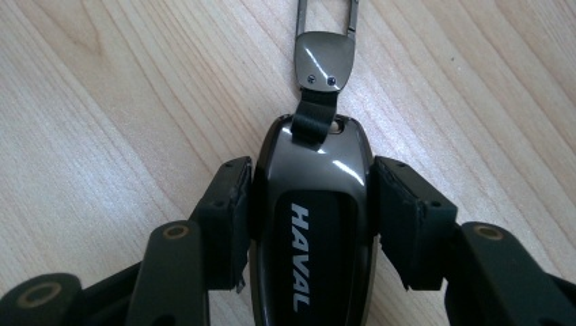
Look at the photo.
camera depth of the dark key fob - 3.2 inches
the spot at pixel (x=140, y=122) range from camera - 4.3 inches
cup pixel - not found
